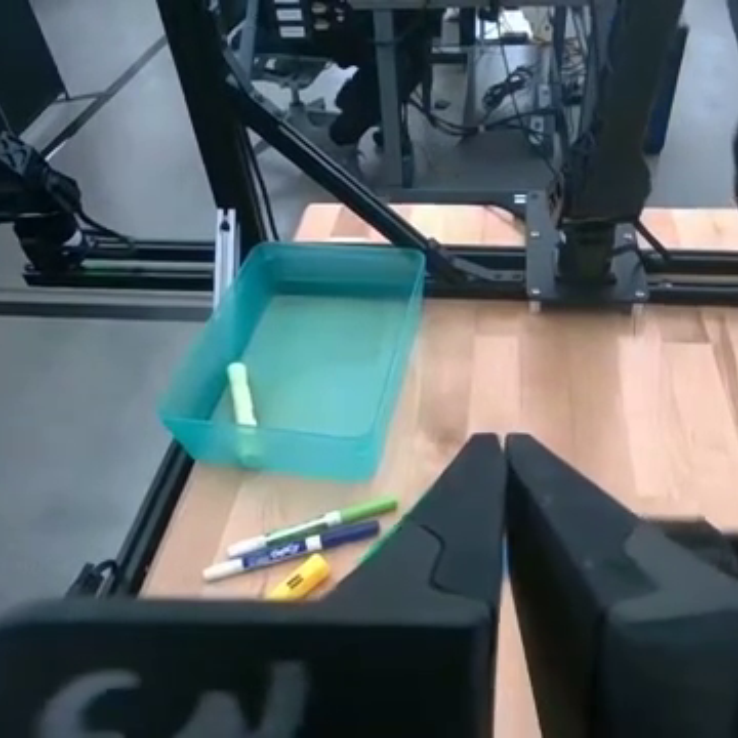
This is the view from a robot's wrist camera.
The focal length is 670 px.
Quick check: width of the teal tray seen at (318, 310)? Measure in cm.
Just about 19.8 centimetres.

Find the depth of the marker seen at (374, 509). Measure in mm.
About 533 millimetres from the camera.

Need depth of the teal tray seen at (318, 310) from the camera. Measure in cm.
Maybe 72.8 centimetres.

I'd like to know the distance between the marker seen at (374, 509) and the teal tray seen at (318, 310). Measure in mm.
Just about 274 millimetres.

